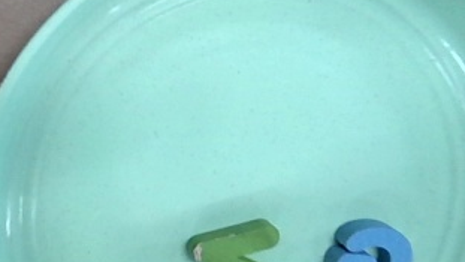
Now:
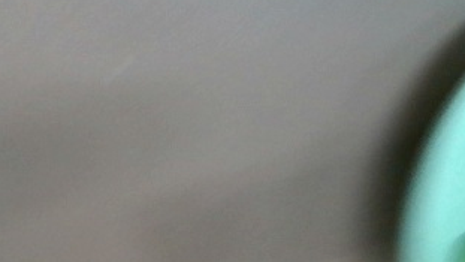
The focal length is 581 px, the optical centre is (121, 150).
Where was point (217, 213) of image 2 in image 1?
out of view
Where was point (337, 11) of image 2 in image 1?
out of view
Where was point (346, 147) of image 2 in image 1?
out of view
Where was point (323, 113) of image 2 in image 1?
out of view
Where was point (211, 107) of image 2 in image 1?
out of view
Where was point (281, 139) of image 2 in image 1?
out of view
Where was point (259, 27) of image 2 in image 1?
out of view
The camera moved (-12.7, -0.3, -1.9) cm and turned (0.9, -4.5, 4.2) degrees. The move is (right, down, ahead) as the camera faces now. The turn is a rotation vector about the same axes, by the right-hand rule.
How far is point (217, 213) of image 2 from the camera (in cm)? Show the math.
Same point in image 1: out of view, so can't triangulate
Estimated depth ≈ 21.9 cm
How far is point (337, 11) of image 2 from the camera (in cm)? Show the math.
Same point in image 1: out of view, so can't triangulate
Estimated depth ≈ 20.5 cm
